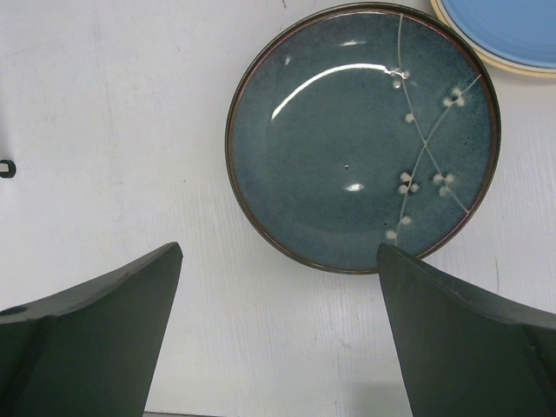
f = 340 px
Pretend the robot grabs the light blue plate located at (x=514, y=29) and brings it to the glossy dark teal plate located at (x=363, y=129). Does the gripper carry it left or right in the frame?

left

In the image, should the light blue plate located at (x=514, y=29) move up or down to reach the glossy dark teal plate located at (x=363, y=129)?

down

Would the fingertips stop short of being level with the light blue plate located at (x=514, y=29) if the gripper moved 20 inches the way it points?

No

